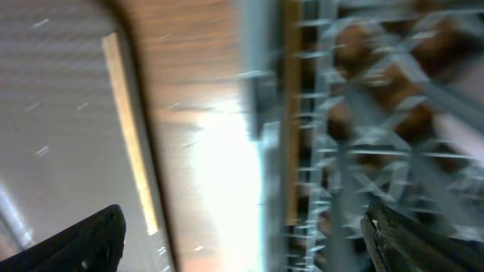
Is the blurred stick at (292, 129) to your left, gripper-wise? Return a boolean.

False

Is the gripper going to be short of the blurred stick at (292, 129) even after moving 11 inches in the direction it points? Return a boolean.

False

